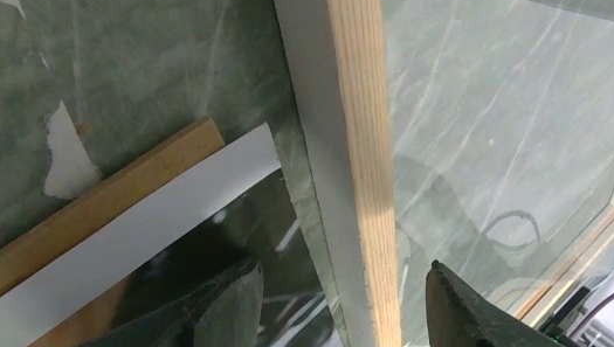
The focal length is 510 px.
1. How far away from the viewer does the point at [194, 5] sit?
4.3 inches.
2. The point at [283, 59] is how far from the camera?
5.1 inches.
3. Work out how far the point at [171, 106] is from the camera's viewpoint.
4.6 inches.
4. Depth check: which is nearer the camera, the point at [436, 33] or the point at [545, 252]?
The point at [436, 33].
5. Tell me the distance from the camera to the point at [294, 23].
4.7 inches.
